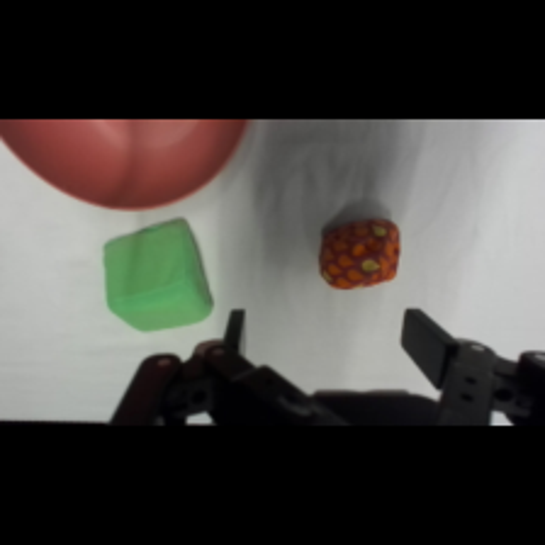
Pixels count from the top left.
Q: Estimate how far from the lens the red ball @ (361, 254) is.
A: about 23.4 cm
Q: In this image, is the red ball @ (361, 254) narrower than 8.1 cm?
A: yes
